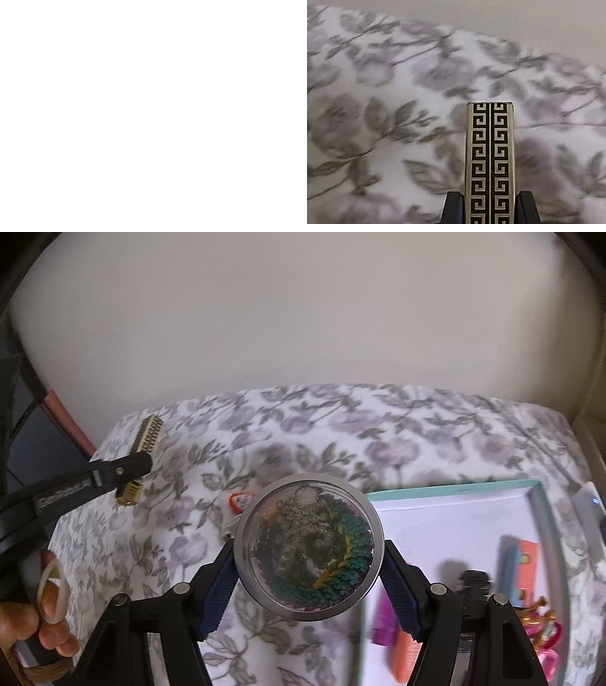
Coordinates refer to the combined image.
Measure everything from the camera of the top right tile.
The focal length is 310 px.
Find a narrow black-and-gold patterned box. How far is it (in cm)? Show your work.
Position in the image: (489, 178)
Opposite edges: (464, 198), (515, 197)
Size in pixels = √((515 − 464)² + (198 − 197)²) = 51 px
Real size ≈ 1.9 cm
Depth = focal length × real size ÷ size in pixels = 310 × 1.9 ÷ 51 = 11.5 cm
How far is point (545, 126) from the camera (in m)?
0.33
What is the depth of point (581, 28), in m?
0.39
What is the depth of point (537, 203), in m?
0.28
